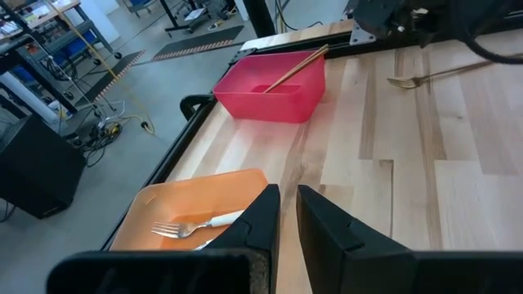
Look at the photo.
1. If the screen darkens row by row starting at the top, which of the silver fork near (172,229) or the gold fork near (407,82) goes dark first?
the gold fork
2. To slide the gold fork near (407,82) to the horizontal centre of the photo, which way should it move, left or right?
left
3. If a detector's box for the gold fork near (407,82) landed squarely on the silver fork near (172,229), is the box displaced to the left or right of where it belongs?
left
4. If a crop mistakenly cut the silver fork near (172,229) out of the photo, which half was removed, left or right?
left
